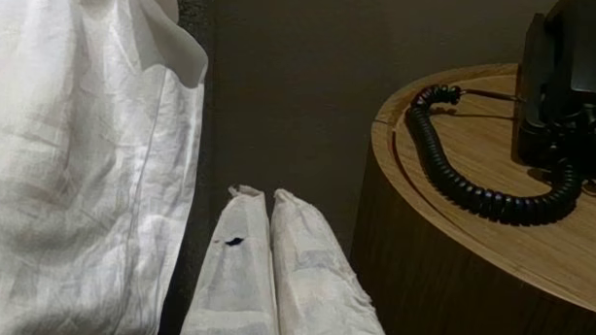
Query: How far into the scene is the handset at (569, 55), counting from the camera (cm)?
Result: about 49.0 cm
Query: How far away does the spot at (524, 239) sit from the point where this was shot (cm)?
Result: about 40.0 cm
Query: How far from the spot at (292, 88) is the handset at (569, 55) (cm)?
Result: about 33.9 cm
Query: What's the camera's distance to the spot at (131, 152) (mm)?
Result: about 412 mm
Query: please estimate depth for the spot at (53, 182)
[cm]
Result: about 32.5 cm
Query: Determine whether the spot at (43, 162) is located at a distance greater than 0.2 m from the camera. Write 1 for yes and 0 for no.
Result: 1
